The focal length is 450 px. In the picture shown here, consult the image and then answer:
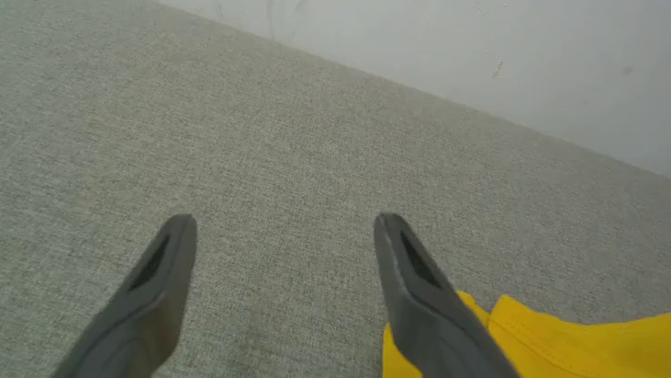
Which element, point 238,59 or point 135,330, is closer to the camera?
point 135,330

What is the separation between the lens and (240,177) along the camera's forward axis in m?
0.225

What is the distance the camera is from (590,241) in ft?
0.917

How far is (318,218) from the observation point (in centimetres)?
22.1

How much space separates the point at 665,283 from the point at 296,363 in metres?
0.228

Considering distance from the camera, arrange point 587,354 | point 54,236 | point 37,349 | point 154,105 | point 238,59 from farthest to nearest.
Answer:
1. point 238,59
2. point 154,105
3. point 587,354
4. point 54,236
5. point 37,349

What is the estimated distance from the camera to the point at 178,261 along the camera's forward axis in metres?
0.090

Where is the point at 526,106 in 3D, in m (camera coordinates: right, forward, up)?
(0.220, 0.541, 0.096)

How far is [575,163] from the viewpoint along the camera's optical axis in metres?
0.367

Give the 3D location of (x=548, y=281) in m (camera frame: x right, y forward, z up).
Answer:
(0.106, 0.239, -0.046)

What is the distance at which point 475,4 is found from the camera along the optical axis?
47.2 centimetres

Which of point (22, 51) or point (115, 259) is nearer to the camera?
point (115, 259)

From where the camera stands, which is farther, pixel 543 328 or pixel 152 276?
pixel 543 328

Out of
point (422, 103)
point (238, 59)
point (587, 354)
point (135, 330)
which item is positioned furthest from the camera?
point (422, 103)

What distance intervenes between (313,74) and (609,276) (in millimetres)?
233

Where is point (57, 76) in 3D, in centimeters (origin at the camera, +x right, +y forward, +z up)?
(-15.9, 24.4, 6.4)

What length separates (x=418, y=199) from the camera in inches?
10.07

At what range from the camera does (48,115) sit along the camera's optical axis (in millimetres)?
219

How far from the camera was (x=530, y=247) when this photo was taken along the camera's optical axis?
254 mm

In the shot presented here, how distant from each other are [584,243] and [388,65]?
0.319 m

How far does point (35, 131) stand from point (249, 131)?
0.107m

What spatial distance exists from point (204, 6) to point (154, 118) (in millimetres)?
328

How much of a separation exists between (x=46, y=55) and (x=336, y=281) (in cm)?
22.0
